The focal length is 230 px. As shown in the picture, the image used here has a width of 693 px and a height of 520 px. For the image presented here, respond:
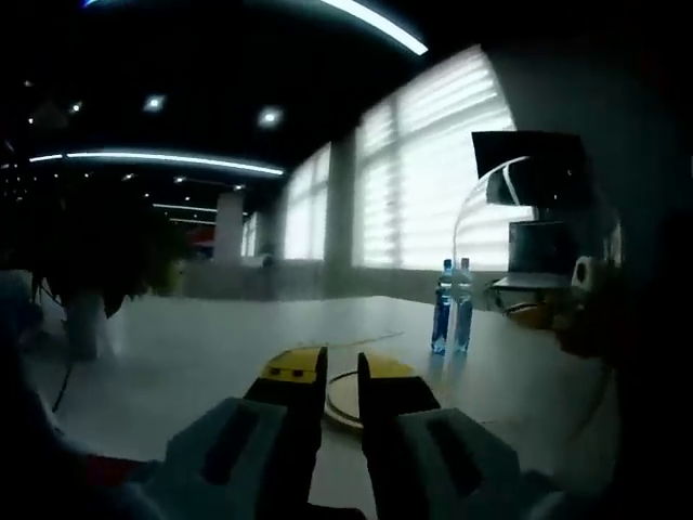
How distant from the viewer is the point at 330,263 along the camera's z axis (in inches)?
116.91

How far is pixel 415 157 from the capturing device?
190.8 cm

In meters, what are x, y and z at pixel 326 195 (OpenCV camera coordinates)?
(-0.371, -0.796, 3.272)

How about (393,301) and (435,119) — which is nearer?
(393,301)

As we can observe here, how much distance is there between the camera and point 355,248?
2576mm

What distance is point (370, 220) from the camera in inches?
94.10

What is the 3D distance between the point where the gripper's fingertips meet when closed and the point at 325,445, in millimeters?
172

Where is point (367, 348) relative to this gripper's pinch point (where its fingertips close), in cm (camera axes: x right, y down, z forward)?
(4.0, 18.5, 38.9)

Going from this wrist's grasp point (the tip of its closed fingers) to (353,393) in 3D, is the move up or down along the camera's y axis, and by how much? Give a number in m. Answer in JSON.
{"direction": "down", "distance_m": 0.152}

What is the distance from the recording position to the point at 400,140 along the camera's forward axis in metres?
2.076

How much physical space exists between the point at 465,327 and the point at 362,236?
82.17 inches

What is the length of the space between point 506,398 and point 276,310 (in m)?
0.865

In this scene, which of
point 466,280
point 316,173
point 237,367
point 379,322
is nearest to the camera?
point 237,367

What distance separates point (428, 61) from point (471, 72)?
0.665m

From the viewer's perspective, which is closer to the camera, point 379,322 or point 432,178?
point 379,322

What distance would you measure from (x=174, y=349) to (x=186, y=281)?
2.375 feet

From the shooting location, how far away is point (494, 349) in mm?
431

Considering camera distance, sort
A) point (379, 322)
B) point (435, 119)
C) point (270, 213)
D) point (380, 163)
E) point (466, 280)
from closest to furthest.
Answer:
point (466, 280) → point (379, 322) → point (435, 119) → point (380, 163) → point (270, 213)

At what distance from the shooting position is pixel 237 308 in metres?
0.845

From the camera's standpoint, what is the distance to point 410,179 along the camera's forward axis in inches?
76.45

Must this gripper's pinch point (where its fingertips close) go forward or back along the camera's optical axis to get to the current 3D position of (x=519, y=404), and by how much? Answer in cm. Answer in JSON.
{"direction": "forward", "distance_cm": 7.7}

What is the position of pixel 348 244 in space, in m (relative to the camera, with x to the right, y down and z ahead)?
(-0.044, -0.068, 2.694)

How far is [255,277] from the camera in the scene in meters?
1.108

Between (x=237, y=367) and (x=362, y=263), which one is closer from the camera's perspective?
(x=237, y=367)

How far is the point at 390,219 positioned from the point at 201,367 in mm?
2004

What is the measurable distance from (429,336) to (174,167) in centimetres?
470.3

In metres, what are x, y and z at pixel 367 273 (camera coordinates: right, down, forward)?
(0.162, 0.242, 2.352)
